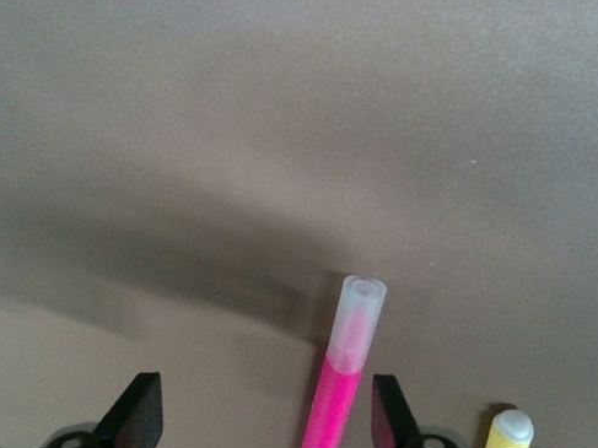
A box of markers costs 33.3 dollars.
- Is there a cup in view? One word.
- No
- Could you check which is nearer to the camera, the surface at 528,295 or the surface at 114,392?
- Of the surface at 528,295 and the surface at 114,392, the lower depth value goes to the surface at 528,295.
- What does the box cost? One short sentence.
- The box costs 33.3 dollars.
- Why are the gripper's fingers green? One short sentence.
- The gripper's fingers are black, not green.
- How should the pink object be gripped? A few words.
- Gently, across its narrow body
